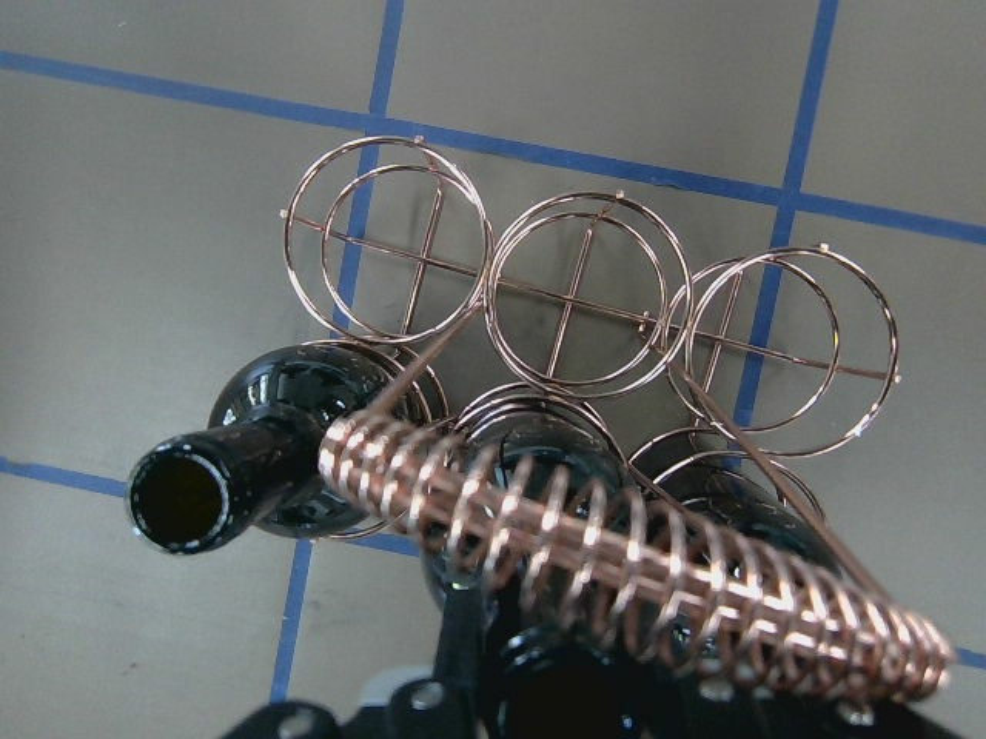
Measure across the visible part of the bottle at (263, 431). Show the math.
Real span ≈ 6.4 cm
Endpoints: (254, 358), (277, 532)
Span in pixels = sqrt((277 - 254)^2 + (532 - 358)^2) = 176 px
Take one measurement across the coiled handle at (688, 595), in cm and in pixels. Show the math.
Real span ≈ 9.1 cm
Endpoints: (322, 443), (928, 695)
Span in pixels = sqrt((928 - 322)^2 + (695 - 443)^2) = 656 px
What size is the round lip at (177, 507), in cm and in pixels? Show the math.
Real span ≈ 2.5 cm
Endpoints: (177, 447), (177, 553)
Span in pixels = 553 - 447 = 106 px
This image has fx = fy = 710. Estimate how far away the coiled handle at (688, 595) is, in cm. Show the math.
Depth = focal length * real span / span in pixels = 710 * 9.1 / 656 = 9.8 cm
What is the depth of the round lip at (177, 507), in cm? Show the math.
Depth = focal length * real span / span in pixels = 710 * 2.5 / 106 = 16.7 cm
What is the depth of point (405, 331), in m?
0.412
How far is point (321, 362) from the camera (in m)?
0.255
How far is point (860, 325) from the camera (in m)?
0.402
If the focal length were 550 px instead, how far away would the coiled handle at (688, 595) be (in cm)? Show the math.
Depth = focal length * real span / span in pixels = 550 * 9.1 / 656 = 7.6 cm
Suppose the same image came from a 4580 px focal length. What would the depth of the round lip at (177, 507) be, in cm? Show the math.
Depth = focal length * real span / span in pixels = 4580 * 2.5 / 106 = 108.0 cm
